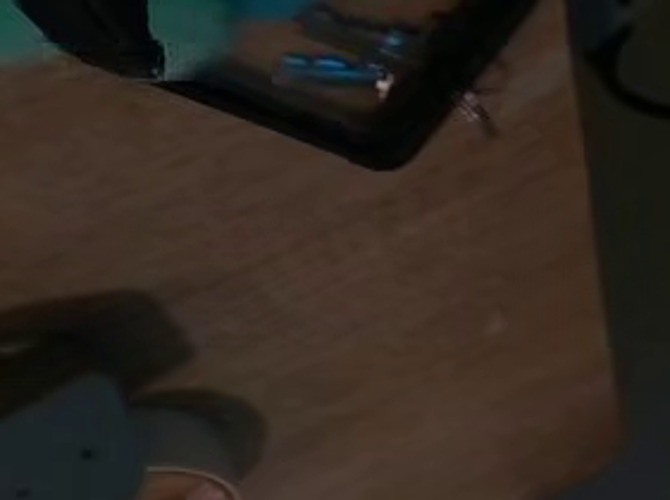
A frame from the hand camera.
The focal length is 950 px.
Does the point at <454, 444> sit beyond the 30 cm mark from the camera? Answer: Yes.
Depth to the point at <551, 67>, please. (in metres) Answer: Around 0.304 m.
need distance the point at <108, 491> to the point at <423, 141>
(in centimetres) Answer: Around 16.2 cm.
